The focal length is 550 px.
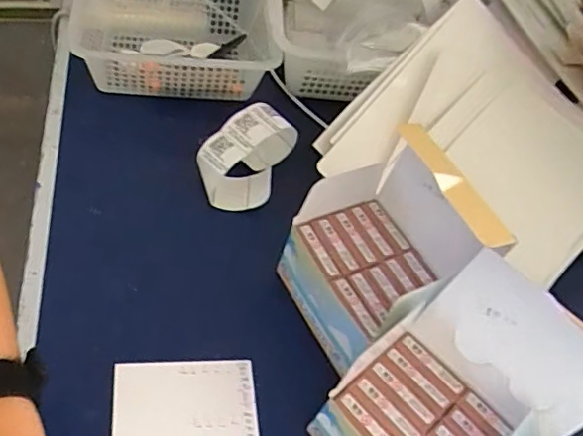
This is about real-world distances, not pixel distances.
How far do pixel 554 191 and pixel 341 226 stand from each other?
291mm

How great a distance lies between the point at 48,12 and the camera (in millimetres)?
1427

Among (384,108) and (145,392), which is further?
(384,108)

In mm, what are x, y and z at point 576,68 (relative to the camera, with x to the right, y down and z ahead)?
(378, -200, 801)

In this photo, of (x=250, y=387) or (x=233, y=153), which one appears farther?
(x=233, y=153)

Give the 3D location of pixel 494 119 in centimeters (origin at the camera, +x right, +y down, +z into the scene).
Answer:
(24.7, -12.2, 72.5)

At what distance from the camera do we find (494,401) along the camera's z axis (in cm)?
47.4

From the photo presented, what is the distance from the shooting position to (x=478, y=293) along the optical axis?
0.464 meters

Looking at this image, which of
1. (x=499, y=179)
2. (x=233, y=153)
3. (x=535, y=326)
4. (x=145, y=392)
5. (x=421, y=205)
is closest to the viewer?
(x=535, y=326)

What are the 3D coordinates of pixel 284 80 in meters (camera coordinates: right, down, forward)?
(-0.012, -0.193, 0.784)

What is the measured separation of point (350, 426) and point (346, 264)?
0.152 m

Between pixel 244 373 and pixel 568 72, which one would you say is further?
pixel 568 72

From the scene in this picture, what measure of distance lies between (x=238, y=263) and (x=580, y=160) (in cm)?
43.6

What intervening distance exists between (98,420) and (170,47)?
1.756 feet

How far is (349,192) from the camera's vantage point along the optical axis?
1.839 feet

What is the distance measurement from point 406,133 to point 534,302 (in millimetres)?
171

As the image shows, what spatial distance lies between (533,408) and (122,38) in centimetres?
67.5

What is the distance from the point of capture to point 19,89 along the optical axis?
1541 millimetres

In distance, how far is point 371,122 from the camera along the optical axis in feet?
2.256

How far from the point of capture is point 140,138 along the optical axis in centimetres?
72.3

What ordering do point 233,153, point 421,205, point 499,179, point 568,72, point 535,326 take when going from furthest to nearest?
point 568,72
point 499,179
point 233,153
point 421,205
point 535,326

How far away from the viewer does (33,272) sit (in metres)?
0.550

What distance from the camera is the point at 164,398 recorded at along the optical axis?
1.640 feet
